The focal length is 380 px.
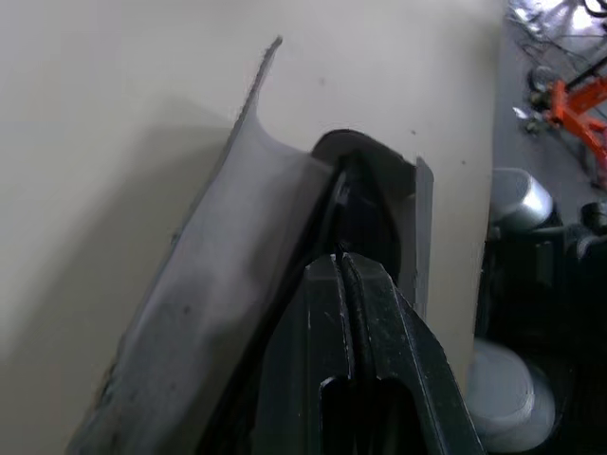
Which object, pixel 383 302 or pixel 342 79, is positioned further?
pixel 342 79

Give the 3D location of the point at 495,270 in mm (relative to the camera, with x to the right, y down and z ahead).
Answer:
(206, 44, 397)

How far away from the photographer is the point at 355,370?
60 millimetres

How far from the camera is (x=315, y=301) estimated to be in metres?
0.071

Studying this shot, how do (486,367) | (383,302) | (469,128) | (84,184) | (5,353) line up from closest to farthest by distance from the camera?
(383,302), (5,353), (84,184), (469,128), (486,367)

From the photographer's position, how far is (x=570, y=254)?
1.059 feet

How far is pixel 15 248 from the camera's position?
4.30 inches

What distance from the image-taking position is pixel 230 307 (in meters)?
0.117

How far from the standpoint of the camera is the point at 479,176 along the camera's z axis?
0.226 metres

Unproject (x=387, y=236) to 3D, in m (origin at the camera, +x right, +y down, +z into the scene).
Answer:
(0.030, 0.003, 0.135)

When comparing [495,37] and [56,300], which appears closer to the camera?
[56,300]

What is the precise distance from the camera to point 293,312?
0.230 ft

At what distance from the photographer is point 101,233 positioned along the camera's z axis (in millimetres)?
120

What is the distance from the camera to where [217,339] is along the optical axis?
11.0 centimetres

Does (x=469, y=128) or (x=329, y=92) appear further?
(x=469, y=128)

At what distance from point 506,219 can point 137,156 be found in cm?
39.6

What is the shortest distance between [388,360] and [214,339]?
6.5 centimetres

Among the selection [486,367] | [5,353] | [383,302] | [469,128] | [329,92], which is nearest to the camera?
[383,302]

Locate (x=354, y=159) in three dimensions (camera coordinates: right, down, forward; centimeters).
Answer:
(1.9, -2.6, 14.1)

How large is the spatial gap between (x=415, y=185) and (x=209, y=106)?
91 millimetres

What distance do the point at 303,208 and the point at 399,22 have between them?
19.1 centimetres

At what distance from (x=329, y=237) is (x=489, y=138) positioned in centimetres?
17.7

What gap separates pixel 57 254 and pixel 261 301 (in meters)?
0.064
